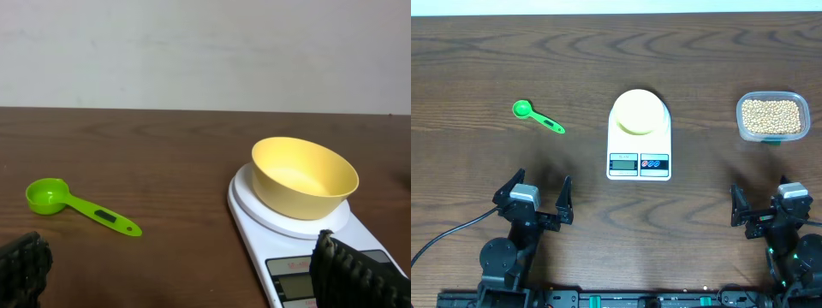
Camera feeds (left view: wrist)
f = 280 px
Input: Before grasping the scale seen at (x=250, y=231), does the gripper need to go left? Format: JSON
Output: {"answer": false}
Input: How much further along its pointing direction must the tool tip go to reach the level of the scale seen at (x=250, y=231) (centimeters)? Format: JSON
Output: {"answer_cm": 16.1}
